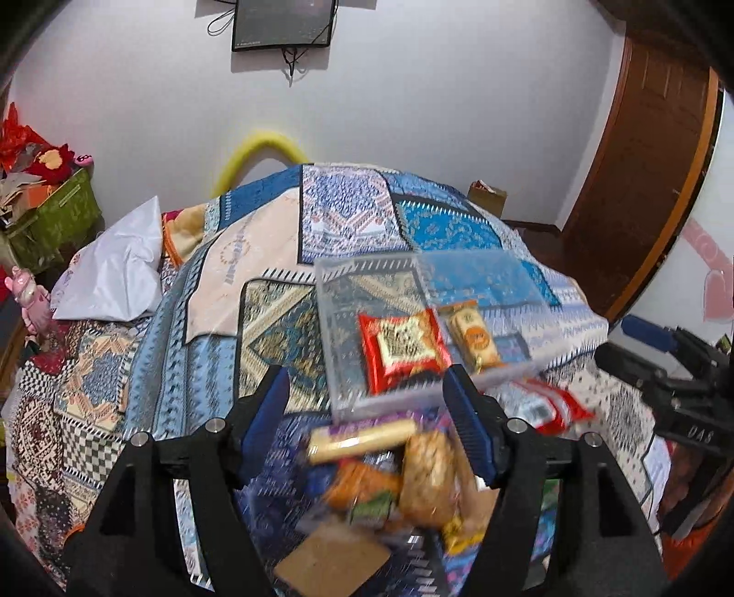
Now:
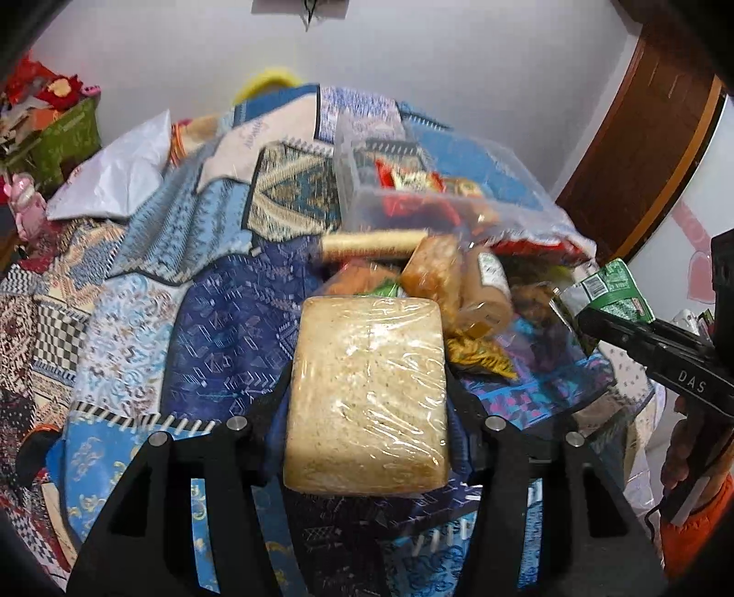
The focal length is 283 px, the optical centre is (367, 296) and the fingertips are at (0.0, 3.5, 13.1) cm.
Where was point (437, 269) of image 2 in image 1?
[429, 502]
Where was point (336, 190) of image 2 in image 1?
[324, 344]
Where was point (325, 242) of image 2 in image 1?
[313, 450]
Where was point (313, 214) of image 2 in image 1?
[302, 385]
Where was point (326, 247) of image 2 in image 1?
[314, 456]
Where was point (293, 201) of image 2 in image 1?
[282, 362]
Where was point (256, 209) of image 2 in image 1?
[245, 376]
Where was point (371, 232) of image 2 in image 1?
[358, 425]
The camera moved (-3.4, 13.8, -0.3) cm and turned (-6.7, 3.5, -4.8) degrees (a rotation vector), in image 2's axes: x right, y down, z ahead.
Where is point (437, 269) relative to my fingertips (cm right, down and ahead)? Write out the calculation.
Match in image 1: (429, 502)
Lens distortion: too large to triangulate
Estimated depth ≈ 17.8 cm
Right of the camera = (x - centre x) * depth / focal length = (437 - 367) * 17.8 / 283 = 4.4 cm
Down from the camera = (y - centre y) * depth / focal length = (269 - 296) * 17.8 / 283 = -1.7 cm
From the fingertips = (right, down, depth) - fingertips = (4.4, -1.7, 17.8) - (0.0, 3.5, 13.1) = (4.4, -5.2, 4.7) cm
Between the fingers? no
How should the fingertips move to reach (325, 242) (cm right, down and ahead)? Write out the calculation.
Match in image 1: (313, 450)
Lens distortion: too large to triangulate
Estimated depth ≈ 21.4 cm
Right of the camera = (x - centre x) * depth / focal length = (325 - 367) * 21.4 / 283 = -3.2 cm
Down from the camera = (y - centre y) * depth / focal length = (242 - 296) * 21.4 / 283 = -4.1 cm
From the fingertips = (right, down, depth) - fingertips = (-3.2, -4.1, 21.4) - (0.0, 3.5, 13.1) = (-3.2, -7.6, 8.3) cm
Between the fingers? no
